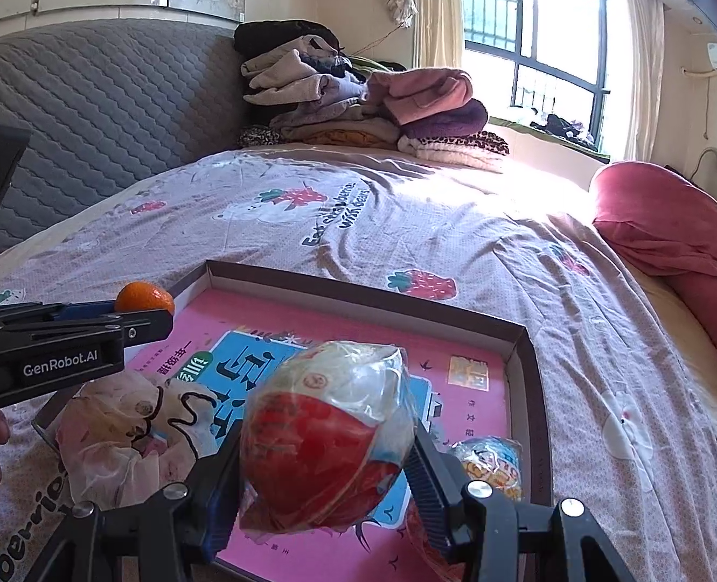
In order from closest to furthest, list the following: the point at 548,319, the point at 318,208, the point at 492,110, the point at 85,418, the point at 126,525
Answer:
the point at 126,525 < the point at 85,418 < the point at 548,319 < the point at 318,208 < the point at 492,110

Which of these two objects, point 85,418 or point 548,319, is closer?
point 85,418

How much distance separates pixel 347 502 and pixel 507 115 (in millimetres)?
3070

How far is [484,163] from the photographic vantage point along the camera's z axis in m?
1.019

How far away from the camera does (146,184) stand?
0.635 m

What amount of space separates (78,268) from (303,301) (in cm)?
33.3

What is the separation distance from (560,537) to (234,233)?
438 mm

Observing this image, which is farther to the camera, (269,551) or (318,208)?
(318,208)

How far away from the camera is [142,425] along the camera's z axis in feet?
0.407

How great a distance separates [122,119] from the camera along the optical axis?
0.641m

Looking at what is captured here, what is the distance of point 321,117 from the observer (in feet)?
3.575

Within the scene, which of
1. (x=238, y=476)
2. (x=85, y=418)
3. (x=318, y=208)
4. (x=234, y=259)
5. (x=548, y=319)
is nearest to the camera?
(x=238, y=476)

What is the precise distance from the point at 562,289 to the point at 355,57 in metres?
1.730

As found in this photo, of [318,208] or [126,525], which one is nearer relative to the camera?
[126,525]

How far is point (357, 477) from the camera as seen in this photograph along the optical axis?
7.0cm

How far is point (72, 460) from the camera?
3.77 inches

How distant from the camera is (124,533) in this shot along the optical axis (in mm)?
46

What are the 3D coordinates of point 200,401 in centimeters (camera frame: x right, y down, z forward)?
(-8.0, 5.5, 14.7)

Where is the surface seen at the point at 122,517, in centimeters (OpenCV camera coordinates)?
(-5.8, 5.4, 5.1)

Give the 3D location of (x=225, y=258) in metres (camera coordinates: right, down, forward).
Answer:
(-0.149, -0.040, 0.353)

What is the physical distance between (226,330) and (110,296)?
0.158 metres

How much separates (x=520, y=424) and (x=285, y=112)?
126.3cm

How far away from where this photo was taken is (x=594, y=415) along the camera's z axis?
0.207m
